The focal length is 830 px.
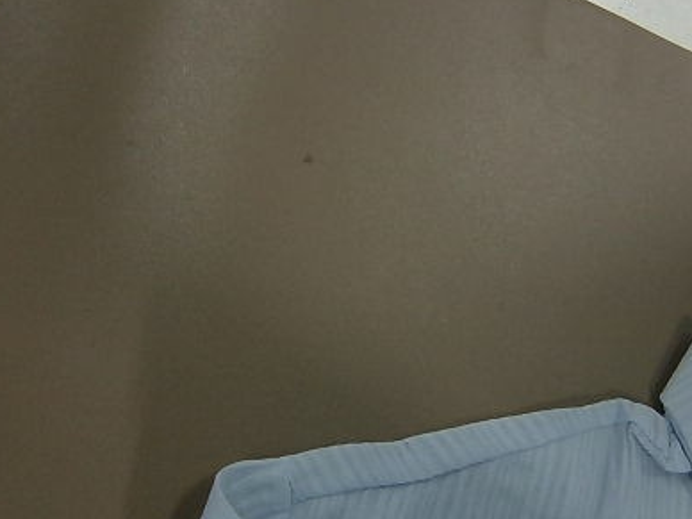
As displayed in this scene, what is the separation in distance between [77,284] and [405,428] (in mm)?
120

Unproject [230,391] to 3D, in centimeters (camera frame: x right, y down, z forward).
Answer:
(-3.8, 4.4, 27.8)

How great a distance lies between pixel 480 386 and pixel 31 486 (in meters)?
0.153

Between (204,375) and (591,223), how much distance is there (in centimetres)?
16.7

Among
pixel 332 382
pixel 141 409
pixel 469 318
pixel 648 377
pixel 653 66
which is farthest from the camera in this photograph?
pixel 653 66

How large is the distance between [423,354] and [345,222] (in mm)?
56

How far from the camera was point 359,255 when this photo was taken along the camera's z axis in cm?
30.1

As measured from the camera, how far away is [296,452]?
11.06 inches

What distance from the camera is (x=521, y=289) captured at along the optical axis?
0.319 m

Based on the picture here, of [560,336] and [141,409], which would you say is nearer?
[141,409]

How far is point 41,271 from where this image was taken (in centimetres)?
26.7

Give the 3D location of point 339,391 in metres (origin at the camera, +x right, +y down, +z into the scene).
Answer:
(-0.002, 0.046, 0.289)

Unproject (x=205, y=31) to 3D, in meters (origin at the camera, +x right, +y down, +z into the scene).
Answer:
(-0.049, -0.081, 0.298)

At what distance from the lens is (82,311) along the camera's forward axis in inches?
10.56

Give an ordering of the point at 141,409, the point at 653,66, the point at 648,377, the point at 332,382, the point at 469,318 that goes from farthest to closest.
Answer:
the point at 653,66, the point at 648,377, the point at 469,318, the point at 332,382, the point at 141,409

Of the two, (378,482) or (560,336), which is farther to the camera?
(560,336)

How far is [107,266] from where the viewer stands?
27.3cm

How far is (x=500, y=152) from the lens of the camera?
0.328 metres

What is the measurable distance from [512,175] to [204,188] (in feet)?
0.399

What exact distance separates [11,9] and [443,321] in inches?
7.12

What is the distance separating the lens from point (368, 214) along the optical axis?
305mm

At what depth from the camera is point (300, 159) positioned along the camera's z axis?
11.83 inches

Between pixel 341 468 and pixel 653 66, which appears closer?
pixel 341 468
